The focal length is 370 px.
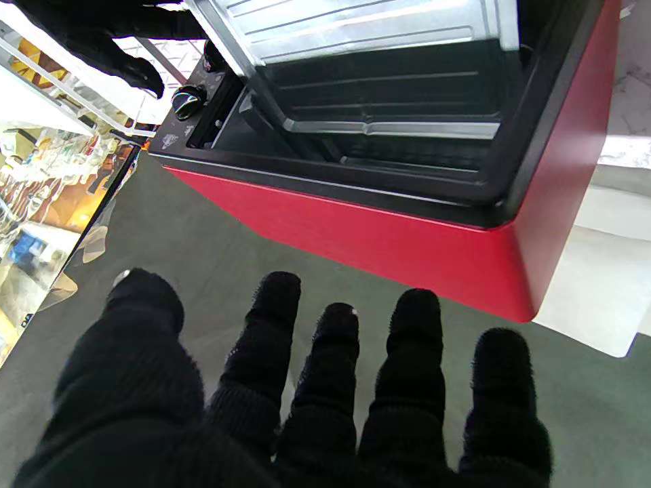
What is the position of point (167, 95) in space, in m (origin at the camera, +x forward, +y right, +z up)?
(0.711, -0.306, 0.286)

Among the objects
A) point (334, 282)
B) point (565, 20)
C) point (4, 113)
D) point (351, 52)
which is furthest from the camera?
point (4, 113)

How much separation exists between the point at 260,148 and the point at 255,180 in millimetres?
109

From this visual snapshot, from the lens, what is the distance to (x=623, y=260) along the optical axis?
1.565 feet

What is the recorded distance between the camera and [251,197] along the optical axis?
1.024 feet

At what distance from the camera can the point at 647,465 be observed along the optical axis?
0.412 metres

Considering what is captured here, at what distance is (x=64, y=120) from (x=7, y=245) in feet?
2.750

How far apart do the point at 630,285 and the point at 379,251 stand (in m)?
0.375

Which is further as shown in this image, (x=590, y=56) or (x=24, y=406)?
(x=24, y=406)

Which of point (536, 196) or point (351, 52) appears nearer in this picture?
point (536, 196)

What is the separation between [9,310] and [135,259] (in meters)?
1.111

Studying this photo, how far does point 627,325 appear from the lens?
0.455 meters

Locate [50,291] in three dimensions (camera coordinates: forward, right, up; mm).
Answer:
(890, -698, -119)

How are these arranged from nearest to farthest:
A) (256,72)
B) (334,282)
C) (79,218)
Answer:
(256,72), (334,282), (79,218)

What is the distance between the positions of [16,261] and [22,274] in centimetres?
13.9

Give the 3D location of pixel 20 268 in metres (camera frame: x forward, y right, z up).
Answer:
(1.586, -1.384, -0.108)

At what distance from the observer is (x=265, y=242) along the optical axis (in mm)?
750

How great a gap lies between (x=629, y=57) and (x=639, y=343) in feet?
1.108

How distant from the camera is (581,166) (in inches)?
10.50

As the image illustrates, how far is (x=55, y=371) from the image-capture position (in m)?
0.794

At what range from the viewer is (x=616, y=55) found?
0.841ft

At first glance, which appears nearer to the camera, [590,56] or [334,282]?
[590,56]

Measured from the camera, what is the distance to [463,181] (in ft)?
0.576
